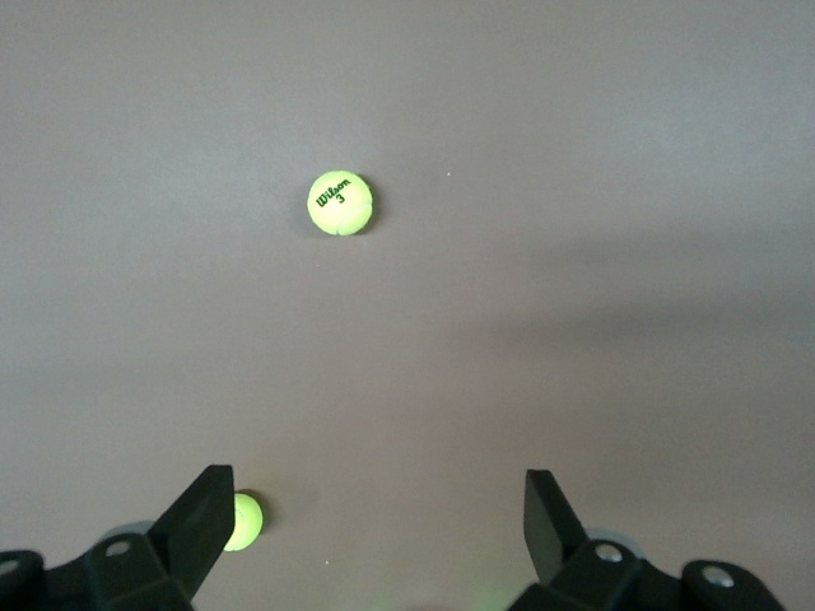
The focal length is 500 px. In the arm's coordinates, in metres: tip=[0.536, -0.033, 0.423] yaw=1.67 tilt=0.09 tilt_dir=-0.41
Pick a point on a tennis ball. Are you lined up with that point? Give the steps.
Tennis ball: at (340, 200)
Spot straight below the gripper: (419, 302)
Gap right in the image ≈ -0.076 m
Gap up in the image ≈ 0.116 m
Image right, in the arm's axes = (cos(yaw), sin(yaw)) = (cos(1.67), sin(1.67)) = (-0.099, 0.995)
Image up, in the arm's axes = (-sin(yaw), cos(yaw)) = (-0.995, -0.099)
Move = gap right × image right + gap up × image up = -0.076 × (-0.099, 0.995) + 0.116 × (-0.995, -0.099) = (-0.108, -0.087) m
Goal = tip + move = (0.536, -0.033) + (-0.108, -0.087) = (0.428, -0.120) m
Length of the move = √((-0.108)² + (-0.087)²) = 0.139 m
Lined up (within 0.02 m)? 0.139 ≥ 0.02, so no
